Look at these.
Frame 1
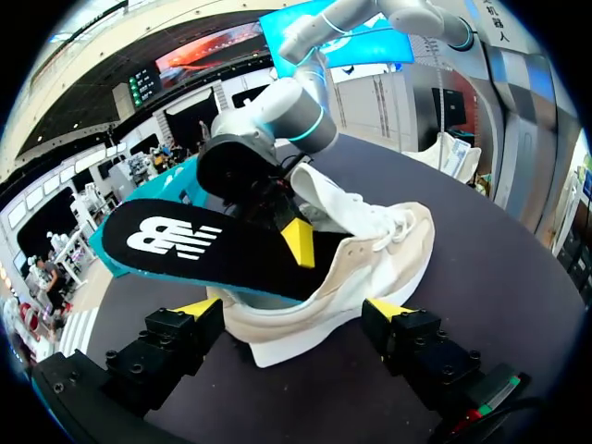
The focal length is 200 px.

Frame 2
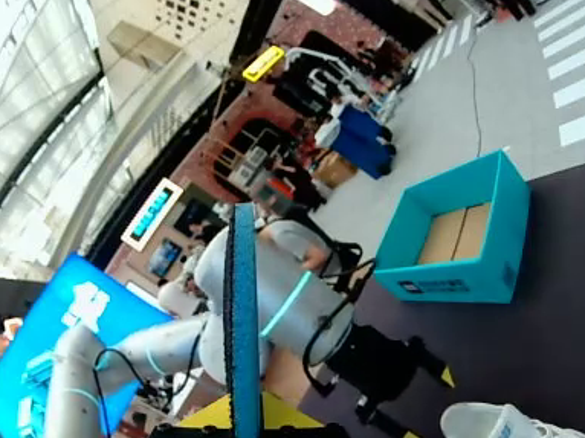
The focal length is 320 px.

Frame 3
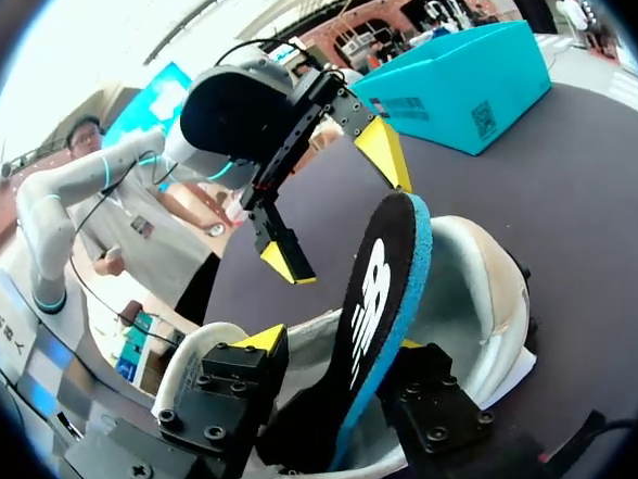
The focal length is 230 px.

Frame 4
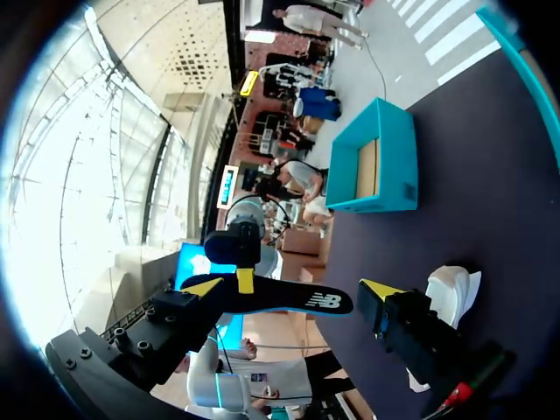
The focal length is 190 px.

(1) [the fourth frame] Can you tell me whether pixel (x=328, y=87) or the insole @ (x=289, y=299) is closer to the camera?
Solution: The nearer one is the insole @ (x=289, y=299).
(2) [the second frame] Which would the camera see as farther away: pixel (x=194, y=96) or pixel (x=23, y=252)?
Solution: Pixel (x=194, y=96).
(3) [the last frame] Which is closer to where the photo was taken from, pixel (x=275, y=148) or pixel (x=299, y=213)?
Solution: The nearer one is pixel (x=299, y=213).
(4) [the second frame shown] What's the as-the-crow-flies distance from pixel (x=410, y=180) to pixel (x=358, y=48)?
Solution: Close to 4.26 m.
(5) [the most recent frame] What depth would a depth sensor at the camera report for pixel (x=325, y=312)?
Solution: That's 0.22 m.
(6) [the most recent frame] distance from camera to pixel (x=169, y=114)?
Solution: 4.54 m, roughly.
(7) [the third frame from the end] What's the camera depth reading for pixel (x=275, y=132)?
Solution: Somewhere near 6.88 m.
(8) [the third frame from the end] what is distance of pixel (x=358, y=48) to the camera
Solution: Roughly 5.94 m.
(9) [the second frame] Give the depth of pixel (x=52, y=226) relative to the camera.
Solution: 5.15 m from the camera.
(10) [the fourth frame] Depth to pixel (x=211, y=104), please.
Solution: The camera is 5.35 m from pixel (x=211, y=104).
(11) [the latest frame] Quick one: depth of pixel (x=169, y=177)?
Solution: 5.19 m.
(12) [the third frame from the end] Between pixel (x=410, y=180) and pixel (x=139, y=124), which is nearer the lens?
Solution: Pixel (x=410, y=180) sits closer.
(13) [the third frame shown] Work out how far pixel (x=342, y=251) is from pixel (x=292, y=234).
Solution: The distance is about 0.15 m.
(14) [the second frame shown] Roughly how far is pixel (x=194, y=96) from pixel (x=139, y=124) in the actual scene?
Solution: That's roughly 1.54 m.
